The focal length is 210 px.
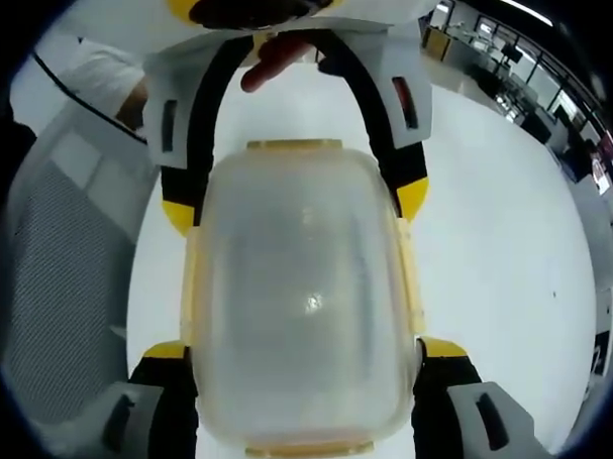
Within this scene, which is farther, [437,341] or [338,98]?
[338,98]

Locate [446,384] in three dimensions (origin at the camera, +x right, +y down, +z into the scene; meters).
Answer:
(0.070, 0.075, 0.067)

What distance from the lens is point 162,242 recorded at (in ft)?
0.585

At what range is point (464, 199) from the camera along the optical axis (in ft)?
0.698

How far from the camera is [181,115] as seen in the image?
7.2cm

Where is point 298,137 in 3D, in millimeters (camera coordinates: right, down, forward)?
(-9, -109, 237)

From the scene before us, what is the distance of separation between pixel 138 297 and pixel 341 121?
31.2 cm

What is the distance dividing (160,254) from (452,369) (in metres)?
0.249

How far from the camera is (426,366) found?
8.8 centimetres

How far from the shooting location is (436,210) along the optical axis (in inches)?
7.96

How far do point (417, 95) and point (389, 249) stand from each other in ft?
0.444

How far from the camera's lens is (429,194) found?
21.1 centimetres

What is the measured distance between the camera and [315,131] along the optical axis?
0.243m

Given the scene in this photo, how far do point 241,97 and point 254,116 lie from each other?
0.069m

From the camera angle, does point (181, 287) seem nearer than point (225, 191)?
Yes

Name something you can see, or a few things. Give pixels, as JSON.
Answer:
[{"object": "container", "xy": [304, 294]}]

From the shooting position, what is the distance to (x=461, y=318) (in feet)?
0.505
